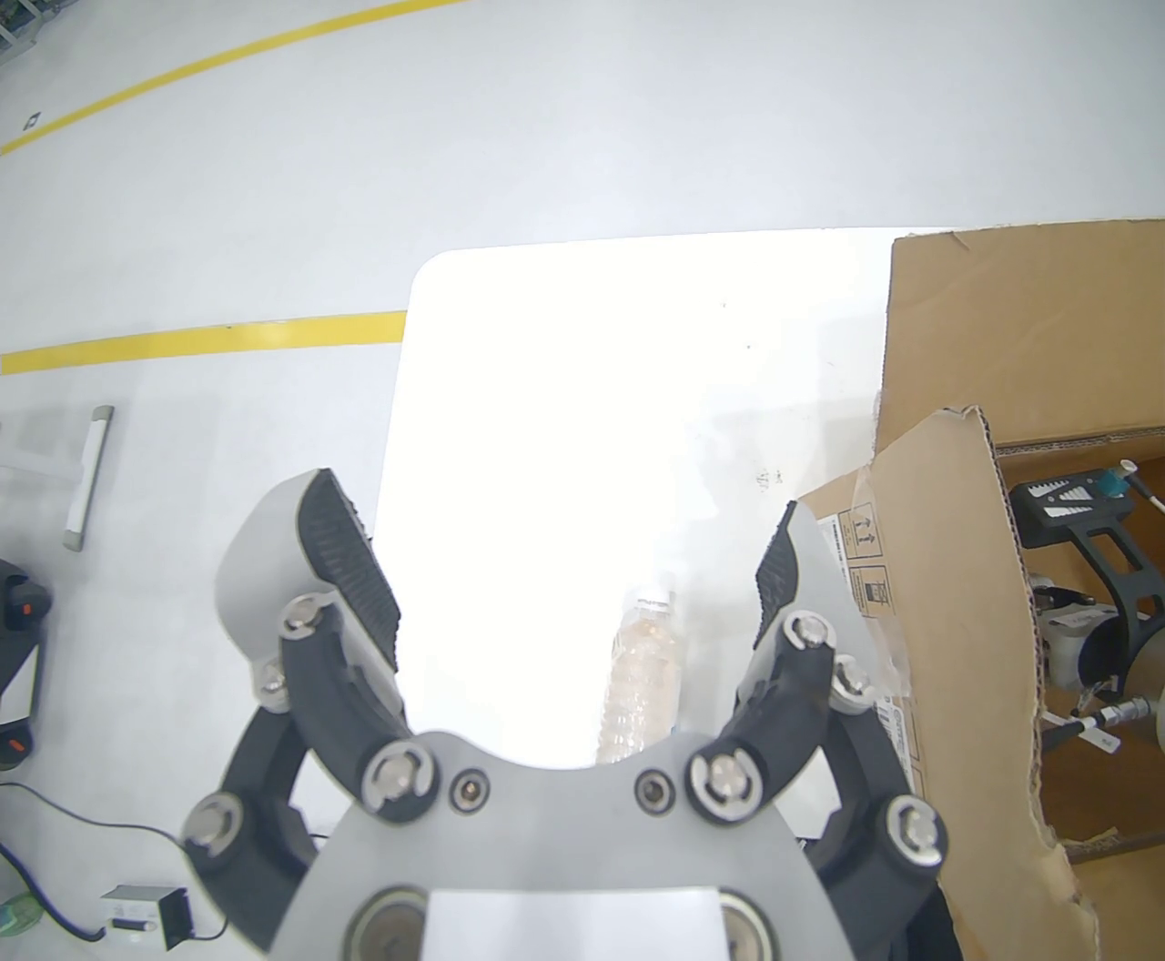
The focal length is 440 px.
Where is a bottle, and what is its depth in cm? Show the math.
Location: (641, 709)
Endpoints: (611, 671), (680, 681)
Size in pixels = sqrt((680 - 611)^2 + (681 - 671)^2) = 70 px
Actual size ≈ 6.4 cm
Depth = focal length * actual size / size in pixels = 440 * 6.4 / 70 = 40.2 cm
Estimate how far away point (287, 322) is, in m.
1.315
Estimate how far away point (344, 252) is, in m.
1.330
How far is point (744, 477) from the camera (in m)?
0.425
